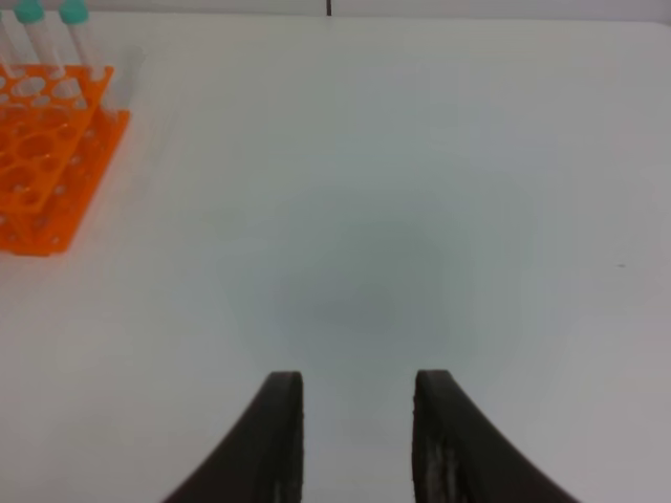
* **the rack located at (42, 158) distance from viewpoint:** 43.4 centimetres
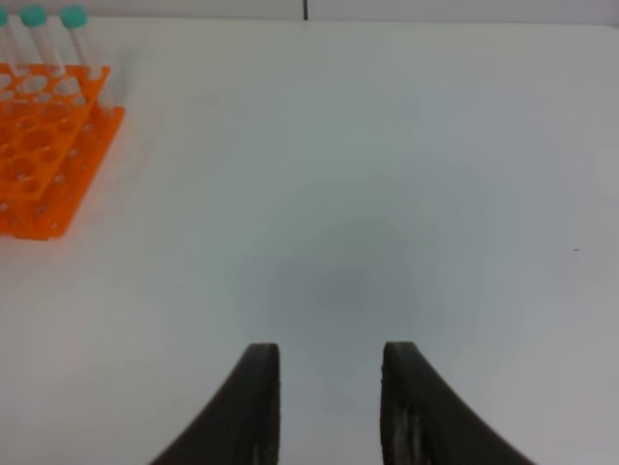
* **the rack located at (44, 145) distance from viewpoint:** 44.9 centimetres
